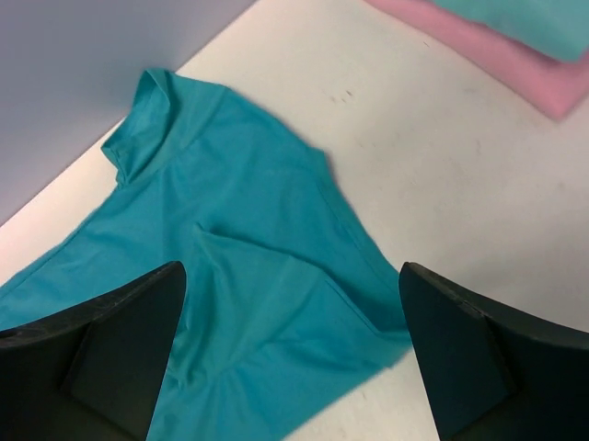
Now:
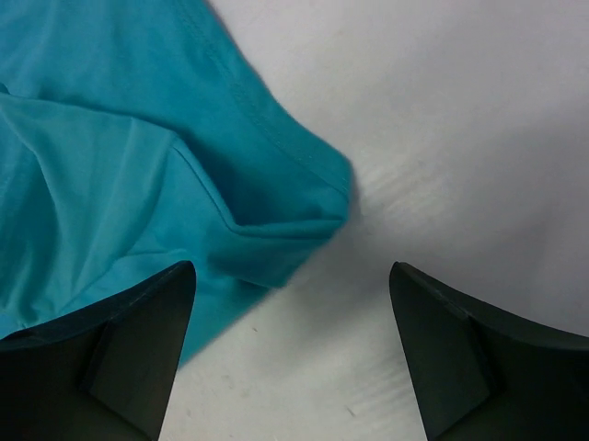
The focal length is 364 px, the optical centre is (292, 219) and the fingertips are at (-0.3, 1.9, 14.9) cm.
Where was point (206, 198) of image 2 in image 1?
[352, 313]
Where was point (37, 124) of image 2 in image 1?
[221, 251]
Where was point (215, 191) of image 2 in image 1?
[358, 309]
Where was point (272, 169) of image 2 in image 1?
[384, 298]
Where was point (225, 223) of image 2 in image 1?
[371, 330]
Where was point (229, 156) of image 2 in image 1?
[356, 287]
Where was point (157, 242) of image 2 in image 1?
[297, 334]
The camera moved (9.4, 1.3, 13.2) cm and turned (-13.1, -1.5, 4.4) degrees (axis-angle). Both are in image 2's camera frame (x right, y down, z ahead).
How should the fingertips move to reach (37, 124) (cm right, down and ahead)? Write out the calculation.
Match in image 1: (221, 251)
Lens distortion: small
With the camera's turn undone = (221, 251) rotated by (13.1, 1.5, -4.4) degrees = (230, 172)
Disparity in x = 230 − 37 = 193 px
Pixels from centre = 230 − 292 = -62 px
Depth = (focal length × move right − pixels from centre × move ahead) / disparity = (364 × 9.4 − (-62) × 13.2) / 193 = (3421.6 − (-818.4)) / 193 = 4240 / 193 = 22.0 cm
Right of the camera ≈ -15.7 cm
Down from the camera ≈ -5.8 cm
Offset = (right, down, depth) − fingertips = (-15.7, -5.8, 22.0) − (-0.3, 1.9, 14.9) = (-15.4, -7.7, 7.1) cm
Between the fingers? no
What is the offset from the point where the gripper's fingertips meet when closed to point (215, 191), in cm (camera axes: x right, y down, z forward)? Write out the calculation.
Match in image 1: (358, 309)
Lens distortion: small
With the camera's turn undone = (358, 309) rotated by (13.1, 1.5, -4.4) degrees = (369, 219)
Disparity in x = 369 − 215 = 154 px
Pixels from centre = 369 − 292 = 77 px
Depth = (focal length × move right − pixels from centre × move ahead) / disparity = (364 × 9.4 − 77 × 13.2) / 154 = (3421.6 − 1016.4) / 154 = 2405.2 / 154 = 15.6 cm
Right of the camera = (x − centre x) × depth / focal length = (215 − 292) × 15.6 / 364 = -3.3 cm
Down from the camera = (y − centre y) × depth / focal length = (191 − 219) × 15.6 / 364 = -1.2 cm
Offset = (right, down, depth) − fingertips = (-3.3, -1.2, 15.6) − (-0.3, 1.9, 14.9) = (-3.0, -3.1, 0.7) cm
Between the fingers? no
